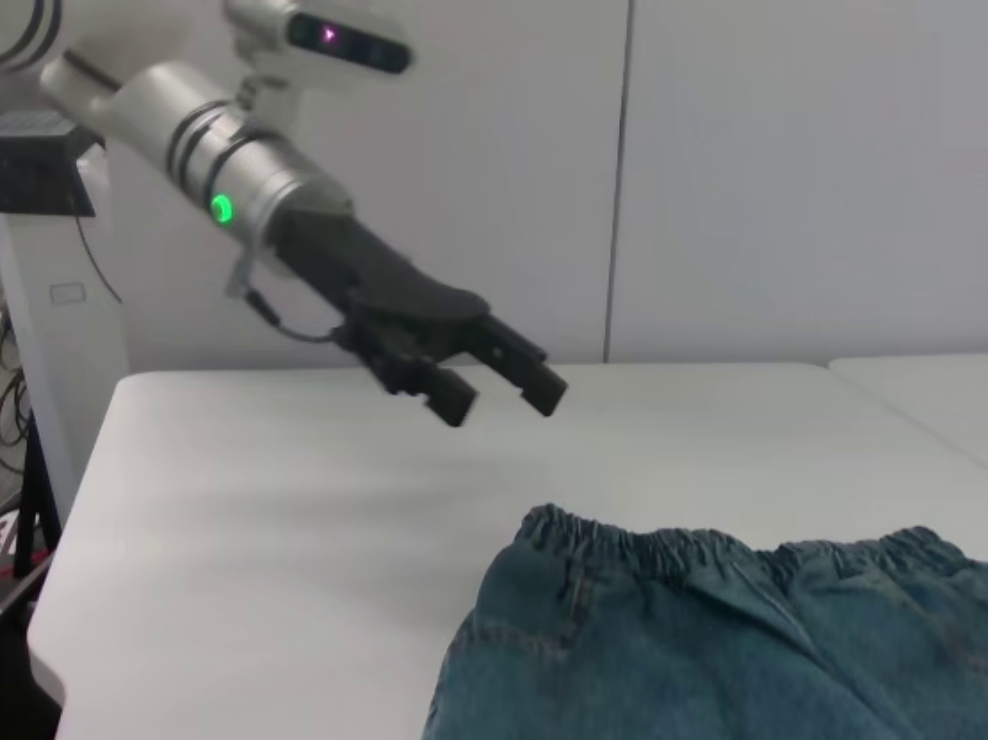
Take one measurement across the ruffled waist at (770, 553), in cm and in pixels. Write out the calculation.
Real size ≈ 23.2 cm
Endpoints: (516, 538), (962, 566)
Size in pixels = √((962 - 516)² + (566 - 538)²) = 447 px
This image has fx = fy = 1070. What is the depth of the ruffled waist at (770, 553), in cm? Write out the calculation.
Distance = focal length × real size / size in pixels = 1070 × 23.2 / 447 = 55.5 cm
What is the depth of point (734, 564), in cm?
53.6
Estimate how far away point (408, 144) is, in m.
0.82
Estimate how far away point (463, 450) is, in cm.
72.1
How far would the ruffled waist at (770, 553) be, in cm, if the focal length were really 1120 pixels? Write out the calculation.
Distance = focal length × real size / size in pixels = 1120 × 23.2 / 447 = 58.1 cm
